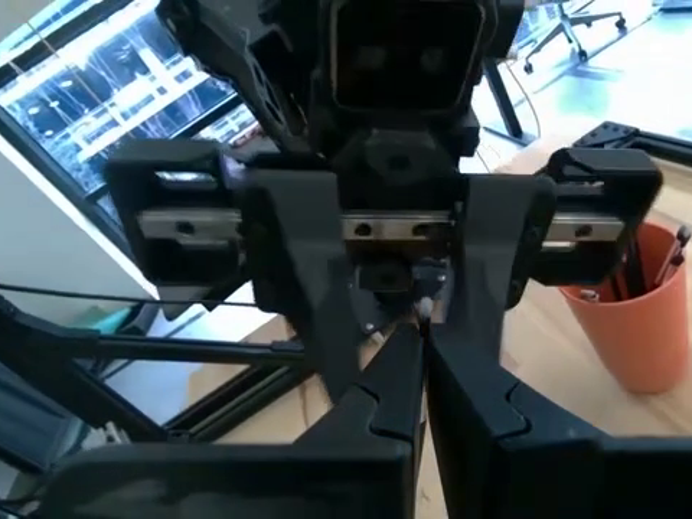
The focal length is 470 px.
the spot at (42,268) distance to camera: 10.7 feet
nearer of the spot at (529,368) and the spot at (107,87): the spot at (529,368)
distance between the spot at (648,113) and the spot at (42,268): 12.2 feet
